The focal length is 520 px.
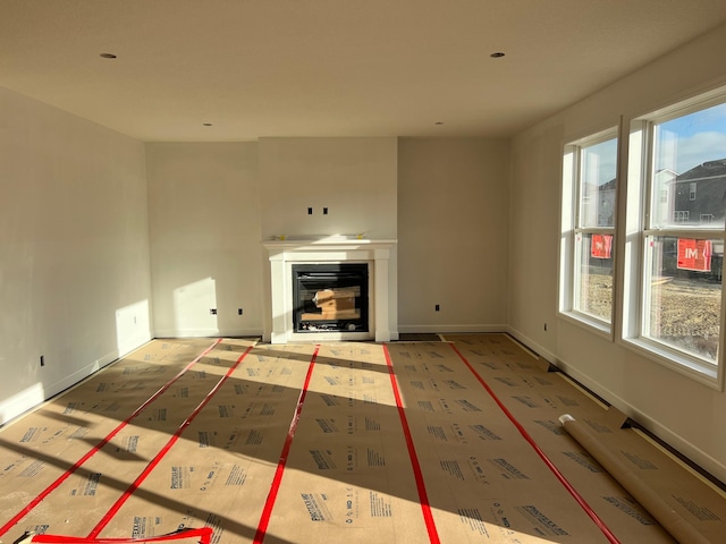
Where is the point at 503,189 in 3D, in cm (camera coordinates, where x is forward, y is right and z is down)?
(720, 193, -113)

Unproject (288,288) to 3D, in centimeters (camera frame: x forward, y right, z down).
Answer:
(683, -97, 21)

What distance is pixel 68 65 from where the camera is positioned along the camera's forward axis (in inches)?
142

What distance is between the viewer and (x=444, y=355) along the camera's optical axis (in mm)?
6152

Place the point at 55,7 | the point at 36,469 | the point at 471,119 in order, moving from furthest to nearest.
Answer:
the point at 471,119, the point at 36,469, the point at 55,7

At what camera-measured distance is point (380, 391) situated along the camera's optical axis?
4.87 meters

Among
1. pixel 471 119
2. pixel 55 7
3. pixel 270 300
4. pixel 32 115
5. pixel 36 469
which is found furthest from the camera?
pixel 270 300

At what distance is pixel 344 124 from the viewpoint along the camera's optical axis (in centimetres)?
589

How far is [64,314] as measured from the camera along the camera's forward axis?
4.98 metres

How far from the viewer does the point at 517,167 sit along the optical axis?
22.4ft

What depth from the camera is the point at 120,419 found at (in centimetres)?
423

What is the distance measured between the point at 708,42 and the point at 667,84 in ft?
1.41

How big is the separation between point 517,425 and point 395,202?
11.8 ft

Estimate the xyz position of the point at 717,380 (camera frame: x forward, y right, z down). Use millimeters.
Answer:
(3109, 2105, 643)

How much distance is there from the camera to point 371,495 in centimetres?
301

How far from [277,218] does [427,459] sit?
419 centimetres

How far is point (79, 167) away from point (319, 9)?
370 cm

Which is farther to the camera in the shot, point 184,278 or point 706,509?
point 184,278

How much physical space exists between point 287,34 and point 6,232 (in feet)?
9.39

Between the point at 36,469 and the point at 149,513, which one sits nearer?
the point at 149,513

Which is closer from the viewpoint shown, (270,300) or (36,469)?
(36,469)

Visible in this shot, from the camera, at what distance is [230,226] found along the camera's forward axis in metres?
7.10

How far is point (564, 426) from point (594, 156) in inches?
100
